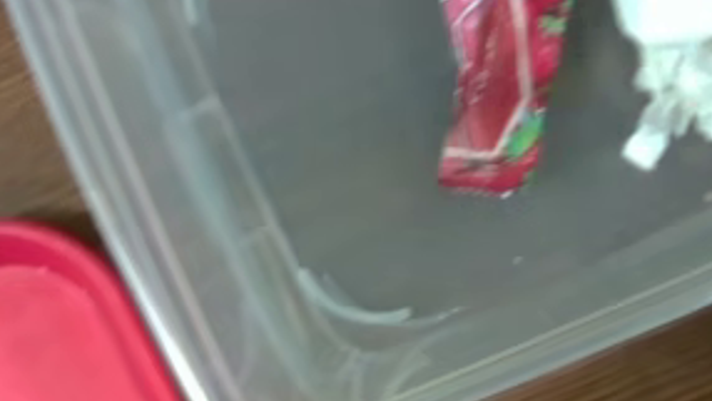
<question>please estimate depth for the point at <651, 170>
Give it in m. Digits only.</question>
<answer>0.264</answer>
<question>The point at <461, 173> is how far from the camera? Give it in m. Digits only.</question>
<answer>0.254</answer>
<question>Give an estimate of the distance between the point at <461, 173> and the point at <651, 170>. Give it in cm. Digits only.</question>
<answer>6.4</answer>
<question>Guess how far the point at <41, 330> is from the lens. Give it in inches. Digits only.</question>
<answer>10.6</answer>
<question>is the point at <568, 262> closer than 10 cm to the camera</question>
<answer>no</answer>
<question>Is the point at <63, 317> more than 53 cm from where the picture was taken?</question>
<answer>no</answer>
